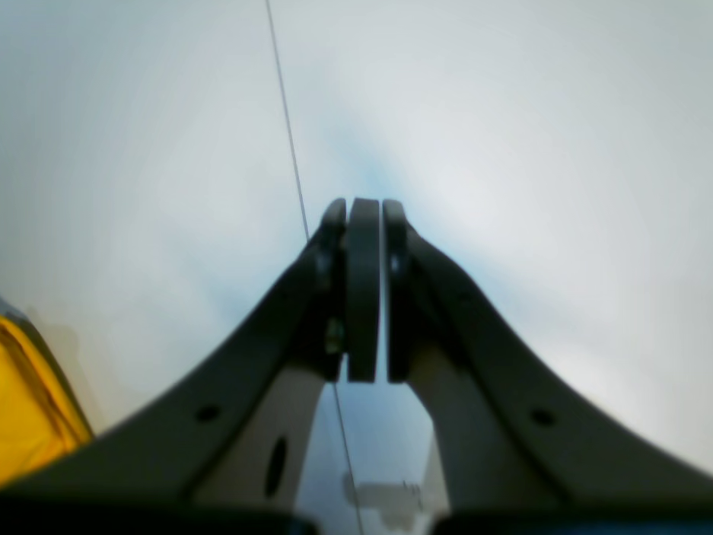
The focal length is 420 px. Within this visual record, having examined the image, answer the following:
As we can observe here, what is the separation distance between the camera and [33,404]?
0.954 ft

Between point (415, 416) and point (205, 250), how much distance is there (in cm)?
16.9

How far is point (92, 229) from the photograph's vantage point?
1.022 feet

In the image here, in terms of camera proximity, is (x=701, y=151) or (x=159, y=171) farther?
(x=159, y=171)

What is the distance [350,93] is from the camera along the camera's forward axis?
0.26 meters

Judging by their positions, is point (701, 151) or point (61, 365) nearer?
point (701, 151)

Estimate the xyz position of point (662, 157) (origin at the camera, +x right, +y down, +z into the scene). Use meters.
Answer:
(0.154, -0.055, 0.203)

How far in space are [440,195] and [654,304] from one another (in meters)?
0.12

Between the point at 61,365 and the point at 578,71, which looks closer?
the point at 578,71

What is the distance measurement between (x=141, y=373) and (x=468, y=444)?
273 mm

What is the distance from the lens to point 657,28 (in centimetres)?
21.0

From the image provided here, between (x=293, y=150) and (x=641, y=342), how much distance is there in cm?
22.2

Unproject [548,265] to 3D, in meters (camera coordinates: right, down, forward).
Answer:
(0.100, -0.001, 0.214)

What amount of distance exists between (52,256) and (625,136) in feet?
1.27

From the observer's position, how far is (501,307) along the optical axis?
0.22 m

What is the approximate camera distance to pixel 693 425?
0.614 ft

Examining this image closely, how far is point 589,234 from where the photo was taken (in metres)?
0.21

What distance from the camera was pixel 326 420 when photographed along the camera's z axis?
0.792 feet

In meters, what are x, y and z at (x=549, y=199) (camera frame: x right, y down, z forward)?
(0.103, -0.036, 0.217)

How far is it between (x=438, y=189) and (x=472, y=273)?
0.168ft

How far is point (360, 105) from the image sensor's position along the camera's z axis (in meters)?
0.26
